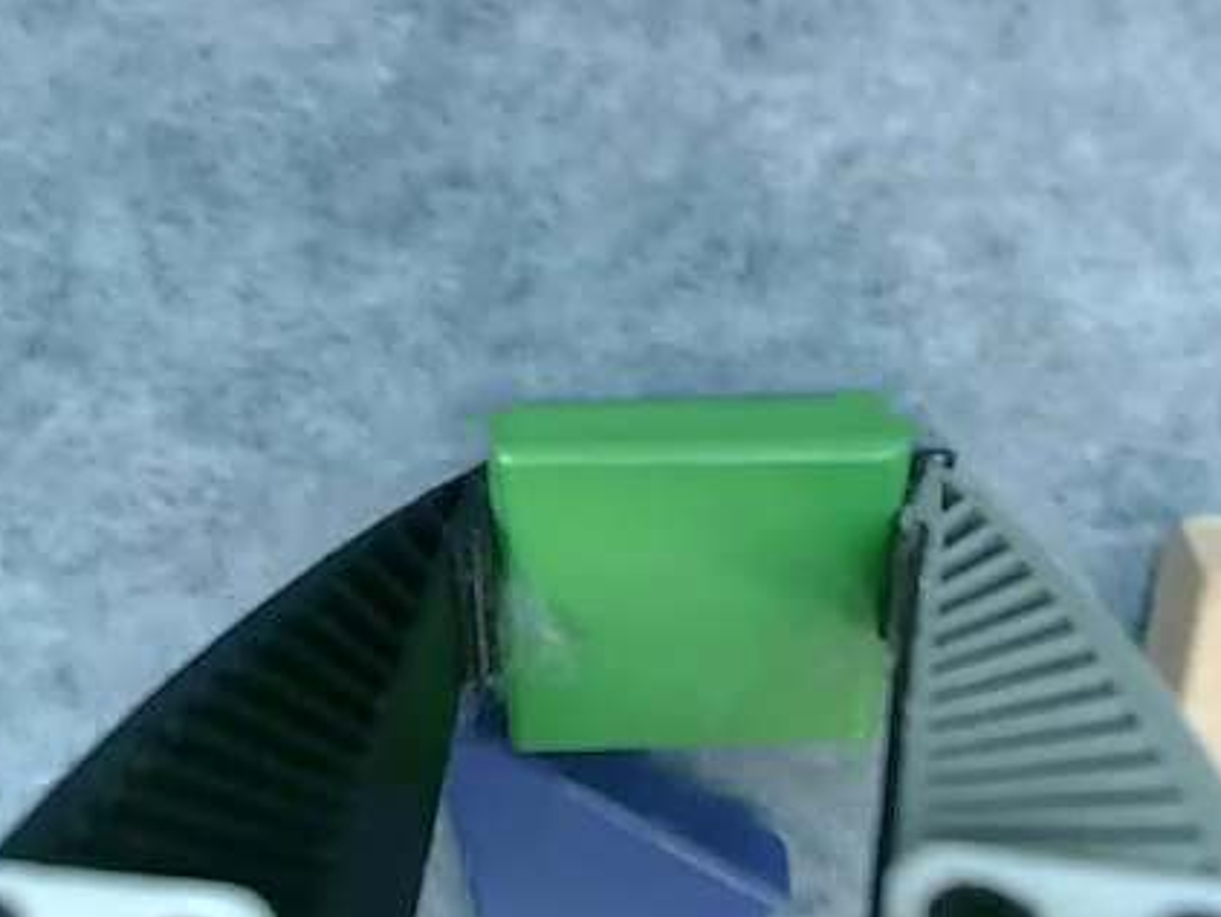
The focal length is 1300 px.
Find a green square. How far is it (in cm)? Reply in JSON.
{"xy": [690, 545], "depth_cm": 11.3}
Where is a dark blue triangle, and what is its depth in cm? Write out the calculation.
Pixel: (611, 872)
Endpoints: (469, 884), (750, 815)
Apparent size = √((750 − 469)² + (884 − 815)²) = 289 px
Physical size ≈ 3.1 cm
Distance = focal length × physical size ÷ apparent size = 1300 × 3.1 ÷ 289 = 13.9 cm
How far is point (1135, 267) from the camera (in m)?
0.109
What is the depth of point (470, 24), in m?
0.101
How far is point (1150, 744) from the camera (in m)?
0.086
